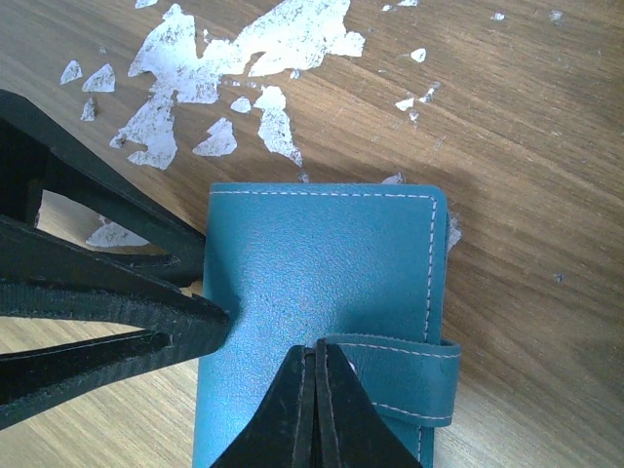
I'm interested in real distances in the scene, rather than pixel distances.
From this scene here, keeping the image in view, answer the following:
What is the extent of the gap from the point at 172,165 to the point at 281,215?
2.49 inches

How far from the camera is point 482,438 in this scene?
11.5 centimetres

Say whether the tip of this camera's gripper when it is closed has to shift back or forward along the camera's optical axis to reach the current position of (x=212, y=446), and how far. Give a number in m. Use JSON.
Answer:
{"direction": "forward", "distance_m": 0.019}

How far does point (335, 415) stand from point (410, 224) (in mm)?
53

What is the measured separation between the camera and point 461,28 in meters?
0.117

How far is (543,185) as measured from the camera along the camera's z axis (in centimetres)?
11.0

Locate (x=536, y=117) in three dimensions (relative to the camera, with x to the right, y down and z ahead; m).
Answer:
(0.065, -0.035, 0.111)

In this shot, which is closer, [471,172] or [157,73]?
[471,172]

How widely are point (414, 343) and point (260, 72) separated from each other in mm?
105

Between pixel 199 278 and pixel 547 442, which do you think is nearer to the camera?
pixel 547 442

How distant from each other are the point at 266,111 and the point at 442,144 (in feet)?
0.201

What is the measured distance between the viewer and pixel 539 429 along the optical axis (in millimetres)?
110

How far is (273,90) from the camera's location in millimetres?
135

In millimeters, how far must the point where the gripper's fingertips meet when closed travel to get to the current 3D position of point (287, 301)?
21

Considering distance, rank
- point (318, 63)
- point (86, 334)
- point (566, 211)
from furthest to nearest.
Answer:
point (86, 334)
point (318, 63)
point (566, 211)

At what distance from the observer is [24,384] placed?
0.093 metres

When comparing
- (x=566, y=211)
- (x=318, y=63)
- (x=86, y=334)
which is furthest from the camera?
(x=86, y=334)

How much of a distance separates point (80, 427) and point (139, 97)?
0.460 ft

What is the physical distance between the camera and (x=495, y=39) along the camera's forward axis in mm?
114

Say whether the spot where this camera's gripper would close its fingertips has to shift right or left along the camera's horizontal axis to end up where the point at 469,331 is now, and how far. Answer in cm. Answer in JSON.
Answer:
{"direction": "right", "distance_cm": 4.7}

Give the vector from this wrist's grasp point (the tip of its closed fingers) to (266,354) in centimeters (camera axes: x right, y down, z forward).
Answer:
(-1.4, 0.1, 1.4)

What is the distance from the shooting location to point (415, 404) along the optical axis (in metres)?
0.096

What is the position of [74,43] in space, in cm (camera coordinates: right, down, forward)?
(-10.2, -8.2, 16.2)

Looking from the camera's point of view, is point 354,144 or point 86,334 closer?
point 354,144

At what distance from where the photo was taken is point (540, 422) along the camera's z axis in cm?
11.0

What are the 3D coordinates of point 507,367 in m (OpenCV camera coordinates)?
(0.058, 0.039, 0.113)

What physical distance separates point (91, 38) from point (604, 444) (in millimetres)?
231
